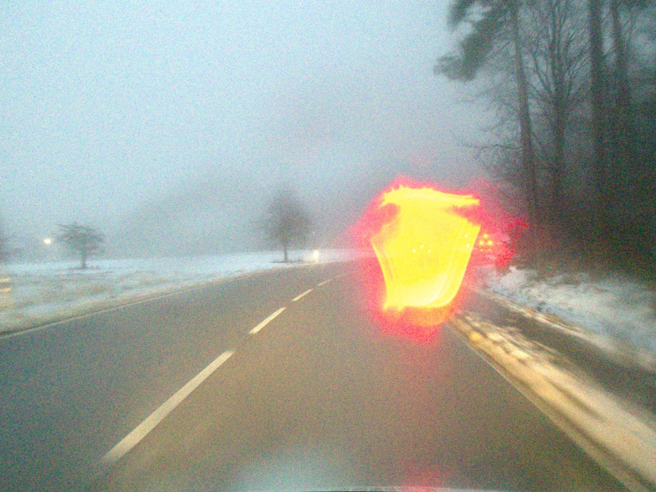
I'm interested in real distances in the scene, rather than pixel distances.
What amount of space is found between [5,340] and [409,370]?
225 inches

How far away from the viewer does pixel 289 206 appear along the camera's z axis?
195 ft

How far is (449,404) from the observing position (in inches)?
251

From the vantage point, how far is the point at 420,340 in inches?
420

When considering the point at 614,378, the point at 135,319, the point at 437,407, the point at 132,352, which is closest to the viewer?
the point at 437,407

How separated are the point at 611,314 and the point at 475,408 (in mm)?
10033

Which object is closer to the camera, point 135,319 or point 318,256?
point 135,319

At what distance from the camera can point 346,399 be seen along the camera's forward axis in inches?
257

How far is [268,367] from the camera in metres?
8.19

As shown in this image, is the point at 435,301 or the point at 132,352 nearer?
the point at 132,352

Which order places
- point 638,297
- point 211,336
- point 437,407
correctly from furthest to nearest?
point 638,297 → point 211,336 → point 437,407

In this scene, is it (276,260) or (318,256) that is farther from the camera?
(276,260)

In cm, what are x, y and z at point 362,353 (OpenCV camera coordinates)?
(48, 143, 922)

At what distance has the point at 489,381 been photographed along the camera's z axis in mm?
7526

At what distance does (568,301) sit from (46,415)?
597 inches

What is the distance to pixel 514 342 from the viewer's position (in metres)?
9.69

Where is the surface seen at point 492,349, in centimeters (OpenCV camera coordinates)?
(246, 147, 981)

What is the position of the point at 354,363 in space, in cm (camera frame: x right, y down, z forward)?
(33, 140, 825)

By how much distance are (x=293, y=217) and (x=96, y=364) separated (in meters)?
50.6

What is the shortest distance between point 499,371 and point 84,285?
16.9 m

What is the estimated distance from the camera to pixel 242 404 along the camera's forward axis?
6.30 metres

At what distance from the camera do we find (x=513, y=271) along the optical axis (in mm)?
29526

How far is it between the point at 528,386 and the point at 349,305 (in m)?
8.76
